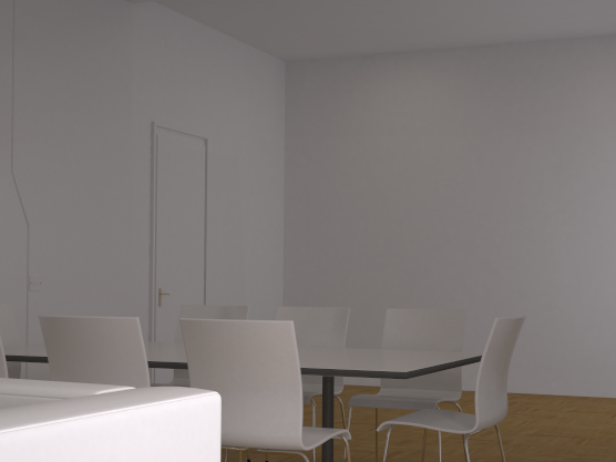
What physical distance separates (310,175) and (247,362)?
7194mm

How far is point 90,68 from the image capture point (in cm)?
772

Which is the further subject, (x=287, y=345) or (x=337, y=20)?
(x=337, y=20)

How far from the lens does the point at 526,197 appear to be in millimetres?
9628

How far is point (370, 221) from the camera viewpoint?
10369 millimetres

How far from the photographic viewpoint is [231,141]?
32.4 feet

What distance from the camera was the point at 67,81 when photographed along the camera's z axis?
294 inches

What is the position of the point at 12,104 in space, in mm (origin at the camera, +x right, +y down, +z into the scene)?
(-2009, -859, 6982)

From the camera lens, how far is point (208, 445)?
184cm

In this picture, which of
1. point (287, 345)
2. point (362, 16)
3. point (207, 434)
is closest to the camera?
point (207, 434)

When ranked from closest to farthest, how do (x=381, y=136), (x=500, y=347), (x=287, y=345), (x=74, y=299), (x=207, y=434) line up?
(x=207, y=434) → (x=287, y=345) → (x=500, y=347) → (x=74, y=299) → (x=381, y=136)

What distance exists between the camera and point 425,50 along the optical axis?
1020 centimetres

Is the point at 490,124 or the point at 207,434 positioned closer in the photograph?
the point at 207,434

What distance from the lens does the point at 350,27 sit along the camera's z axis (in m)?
9.39

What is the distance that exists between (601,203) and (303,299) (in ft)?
11.0

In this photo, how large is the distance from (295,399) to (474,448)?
10.0 feet

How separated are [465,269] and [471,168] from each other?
1.03 m

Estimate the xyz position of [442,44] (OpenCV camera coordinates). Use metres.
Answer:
(1.37, -1.88, 9.96)

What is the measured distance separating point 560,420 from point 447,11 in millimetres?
3722

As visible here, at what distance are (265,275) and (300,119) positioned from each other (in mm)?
1763

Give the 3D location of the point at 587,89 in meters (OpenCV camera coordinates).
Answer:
(2.72, -1.38, 9.42)

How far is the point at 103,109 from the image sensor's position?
784 centimetres

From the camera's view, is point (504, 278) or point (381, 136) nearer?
point (504, 278)
